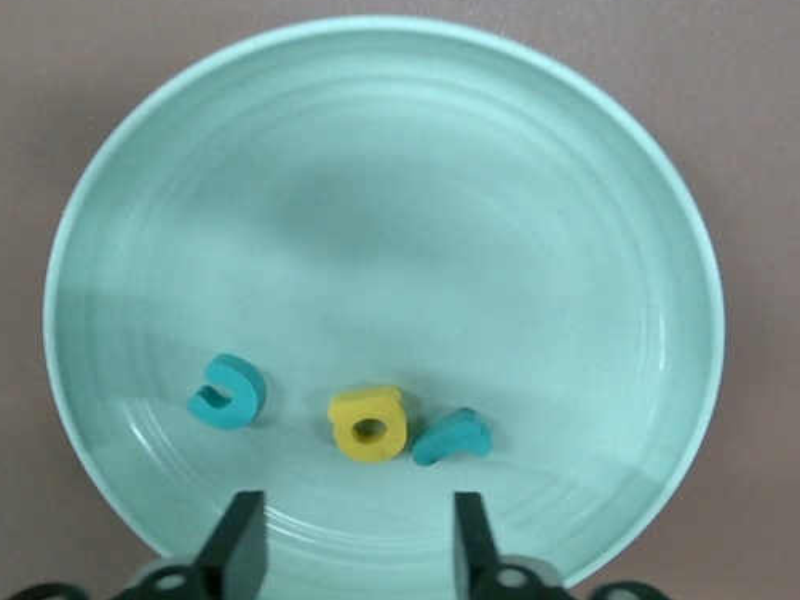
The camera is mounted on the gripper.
1. Up or down from the gripper's aim in the wrist cam: how far to the green plate at x=392, y=187?
up 0.090 m
2. teleop check: sideways distance from claw to the green plate at x=392, y=187?
right 0.009 m
3. Tell me whether the jaws would still fall short of the green plate at x=392, y=187 once pushed 0.07 m along their axis.
no
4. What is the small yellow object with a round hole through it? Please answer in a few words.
A toy letter, resembling an "a"
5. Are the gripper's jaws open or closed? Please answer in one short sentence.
The gripper's jaws are open.
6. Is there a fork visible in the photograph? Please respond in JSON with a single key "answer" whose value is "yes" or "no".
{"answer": "no"}
